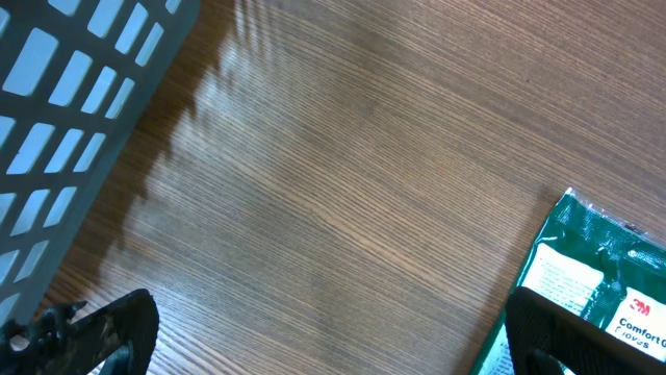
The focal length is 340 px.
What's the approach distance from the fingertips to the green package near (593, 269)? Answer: 13.0 centimetres
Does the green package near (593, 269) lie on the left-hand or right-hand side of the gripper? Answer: right
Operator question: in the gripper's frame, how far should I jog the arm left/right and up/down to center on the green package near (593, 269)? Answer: right 19.7 centimetres; down 9.3 centimetres
